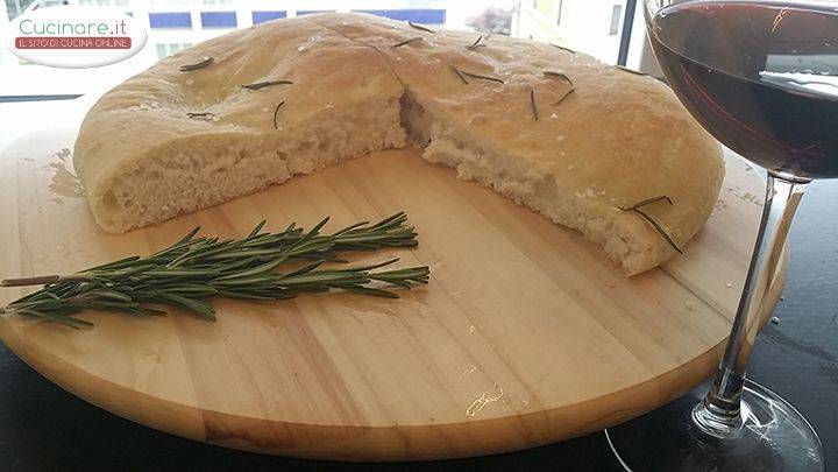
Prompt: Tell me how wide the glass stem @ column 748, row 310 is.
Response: 0.009 meters

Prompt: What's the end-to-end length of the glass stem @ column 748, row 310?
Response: I'd put the glass stem @ column 748, row 310 at 0.088 meters.

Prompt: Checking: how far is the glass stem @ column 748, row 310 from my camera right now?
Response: Roughly 0.402 meters.

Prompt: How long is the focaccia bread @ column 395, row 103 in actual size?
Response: It comes to about 0.260 meters.

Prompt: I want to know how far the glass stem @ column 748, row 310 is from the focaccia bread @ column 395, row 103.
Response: Somewhere around 0.202 meters.

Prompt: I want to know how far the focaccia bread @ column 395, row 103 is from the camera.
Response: That's 0.543 meters.

